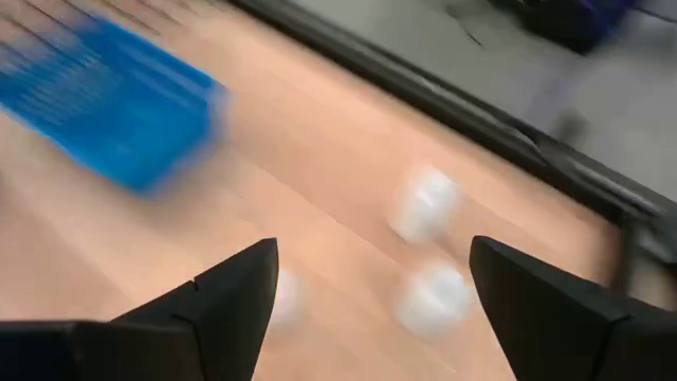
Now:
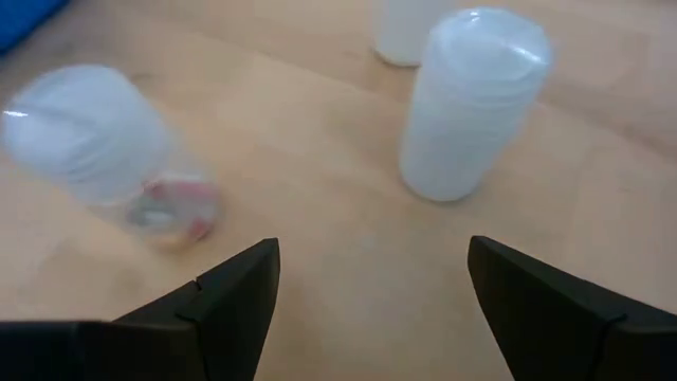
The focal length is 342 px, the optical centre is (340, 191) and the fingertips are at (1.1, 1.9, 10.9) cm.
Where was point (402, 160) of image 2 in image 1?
[396, 303]
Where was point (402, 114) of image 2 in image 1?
[401, 273]
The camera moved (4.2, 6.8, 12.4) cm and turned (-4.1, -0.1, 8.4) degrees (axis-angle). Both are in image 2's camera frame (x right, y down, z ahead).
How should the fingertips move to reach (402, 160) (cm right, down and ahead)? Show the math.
In image 1: (396, 303)
Lens distortion: small
Corrected for the turn = (396, 303) rotated by (4.1, 0.1, -8.4) degrees = (409, 267)
Shift in y = 267 − 160 = 107 px
Pixels from centre = 267 − 191 = 76 px
Depth = (focal length × move down − pixels from centre × move ahead) / shift = (342 × 6.8 − 76 × 12.4) / 107 = (2325.6 − 942.4) / 107 = 1383.2 / 107 = 12.9 cm
Right of the camera = (x − centre x) × depth / focal length = (402 − 340) × 12.9 / 342 = 2.3 cm
Down from the camera = (y − centre y) × depth / focal length = (160 − 191) × 12.9 / 342 = -1.2 cm
From the fingertips = (right, down, depth) − fingertips = (2.3, -1.2, 12.9) − (1.1, 1.9, 10.9) = (1.2, -3.1, 2.0) cm
Between the fingers? no
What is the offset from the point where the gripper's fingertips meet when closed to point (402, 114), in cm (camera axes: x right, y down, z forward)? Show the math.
In image 1: (401, 273)
Lens distortion: small
Corrected for the turn = (401, 273) rotated by (4.1, 0.1, -8.4) degrees = (410, 238)
Shift in y = 238 − 114 = 124 px
Pixels from centre = 238 − 191 = 47 px
Depth = (focal length × move down − pixels from centre × move ahead) / shift = (342 × 6.8 − 47 × 12.4) / 124 = (2325.6 − 582.8) / 124 = 1742.8 / 124 = 14.1 cm
Right of the camera = (x − centre x) × depth / focal length = (402 − 340) × 14.1 / 342 = 2.6 cm
Down from the camera = (y − centre y) × depth / focal length = (114 − 191) × 14.1 / 342 = -3.2 cm
From the fingertips = (right, down, depth) − fingertips = (2.6, -3.2, 14.1) − (1.1, 1.9, 10.9) = (1.5, -5.1, 3.2) cm
Between the fingers? no
